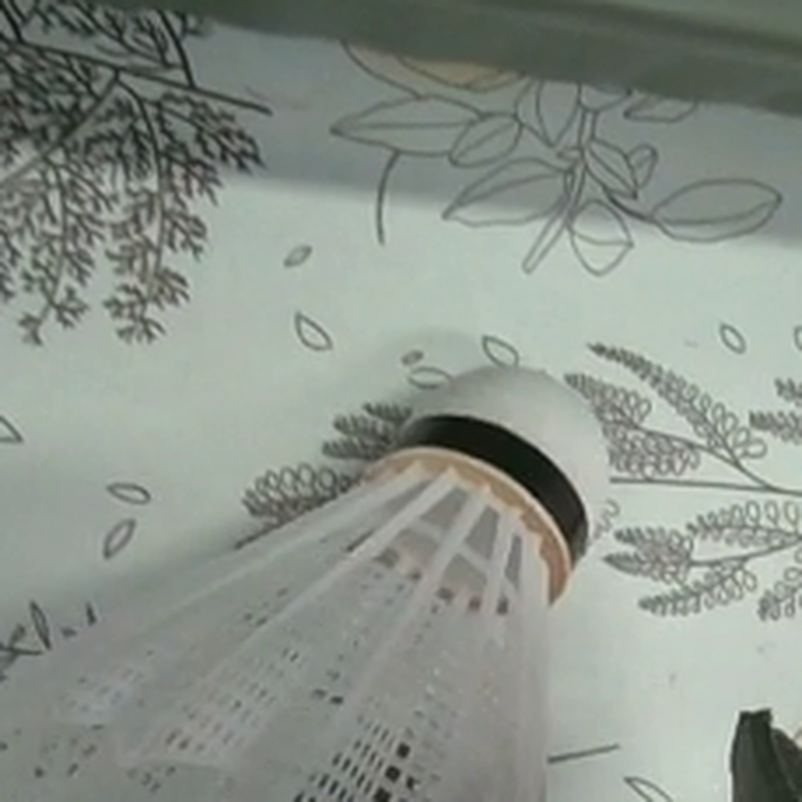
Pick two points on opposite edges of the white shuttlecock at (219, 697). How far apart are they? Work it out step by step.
True size ≈ 6.5 cm
Opposite edges: (16, 670), (544, 741)
Size in the image = √((544 − 16)² + (741 − 670)²) = 533 px
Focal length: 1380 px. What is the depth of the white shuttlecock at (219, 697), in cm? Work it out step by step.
Depth = focal length × true size / size in the image = 1380 × 6.5 / 533 = 16.8 cm
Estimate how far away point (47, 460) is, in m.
0.160
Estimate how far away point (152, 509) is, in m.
0.165
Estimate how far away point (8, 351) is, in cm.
15.9
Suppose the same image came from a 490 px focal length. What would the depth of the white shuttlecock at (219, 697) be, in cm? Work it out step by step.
Depth = focal length × true size / size in the image = 490 × 6.5 / 533 = 6.0 cm
